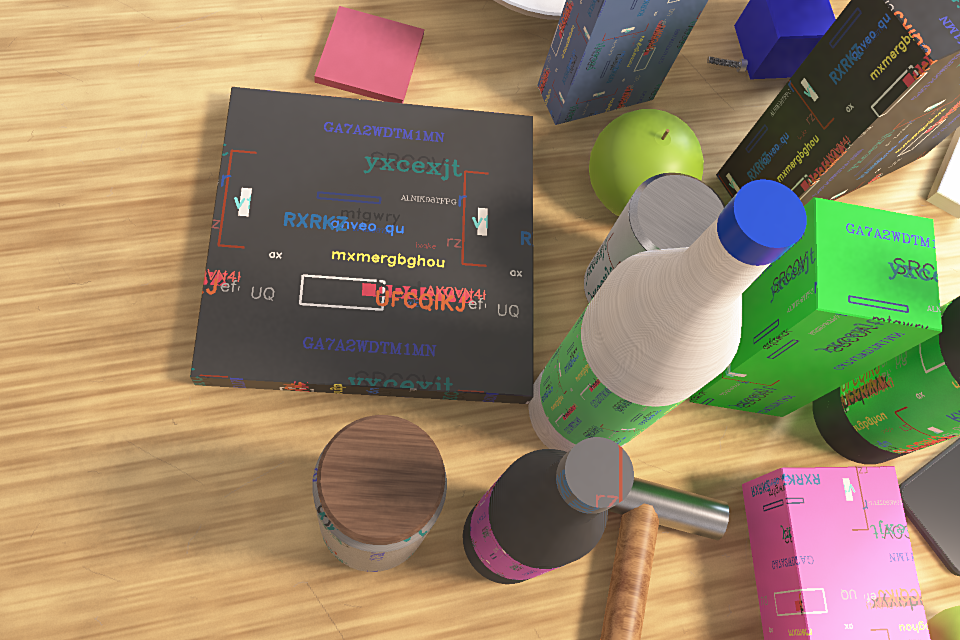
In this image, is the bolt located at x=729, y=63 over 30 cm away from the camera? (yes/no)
Yes.
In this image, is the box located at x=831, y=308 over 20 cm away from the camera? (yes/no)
Yes.
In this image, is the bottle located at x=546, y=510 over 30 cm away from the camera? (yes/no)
Yes.
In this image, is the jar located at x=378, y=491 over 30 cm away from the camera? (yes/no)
Yes.
